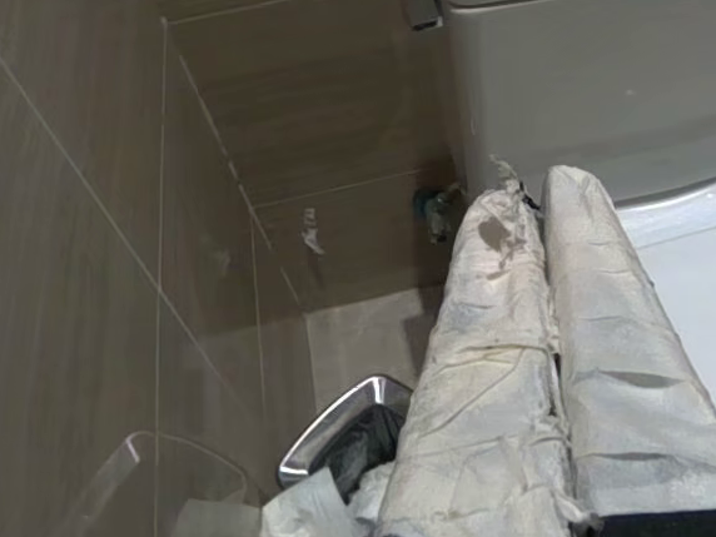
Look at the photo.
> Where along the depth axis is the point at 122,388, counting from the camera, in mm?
536 millimetres
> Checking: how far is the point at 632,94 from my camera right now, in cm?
67 centimetres
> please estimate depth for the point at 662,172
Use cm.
77 centimetres
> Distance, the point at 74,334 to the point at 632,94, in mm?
479 millimetres
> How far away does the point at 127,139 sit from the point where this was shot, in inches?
26 inches
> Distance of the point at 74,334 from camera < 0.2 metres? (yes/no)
No
